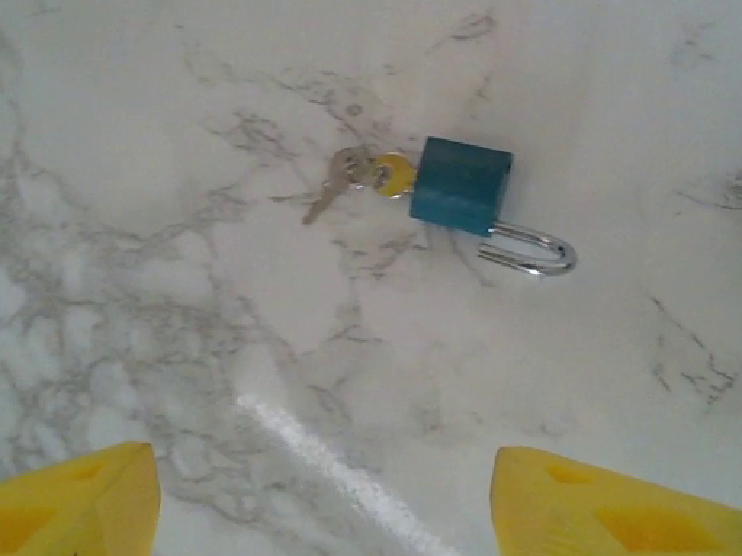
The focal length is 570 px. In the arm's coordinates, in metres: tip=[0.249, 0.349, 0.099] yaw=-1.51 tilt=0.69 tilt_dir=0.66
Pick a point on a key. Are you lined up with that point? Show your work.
Key: pixel (347, 170)
Going straight down, the gripper lands at: (447, 408)
Error right in the picture ≈ -0.030 m
Error up in the picture ≈ 0.075 m
Picture right, in the arm's axes = (cos(yaw), sin(yaw)) = (cos(-1.51), sin(-1.51)) = (0.061, -0.998)
Picture up, in the arm's axes = (-sin(yaw), cos(yaw)) = (0.998, 0.061)
Move = error right × picture right + error up × picture up = -0.030 × (0.061, -0.998) + 0.075 × (0.998, 0.061) = (0.073, 0.035) m
Target = tip + move = (0.249, 0.349) + (0.073, 0.035) = (0.322, 0.384) m
Length of the move = √(0.073² + 0.035²) = 0.081 m
Lined up (within 0.02 m)? 0.081 ≥ 0.02, so no
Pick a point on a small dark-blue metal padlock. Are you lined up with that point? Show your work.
Small dark-blue metal padlock: pixel (458, 185)
Going straight down, the gripper lands at: (447, 408)
Error right in the picture ≈ 0.008 m
Error up in the picture ≈ 0.064 m
Picture right, in the arm's axes = (cos(yaw), sin(yaw)) = (cos(-1.51), sin(-1.51)) = (0.061, -0.998)
Picture up, in the arm's axes = (-sin(yaw), cos(yaw)) = (0.998, 0.061)
Move = error right × picture right + error up × picture up = 0.008 × (0.061, -0.998) + 0.064 × (0.998, 0.061) = (0.064, -0.004) m
Target = tip + move = (0.249, 0.349) + (0.064, -0.004) = (0.313, 0.345) m
Length of the move = √(0.064² + (-0.004)²) = 0.064 m
Lined up (within 0.02 m)? 0.064 ≥ 0.02, so no
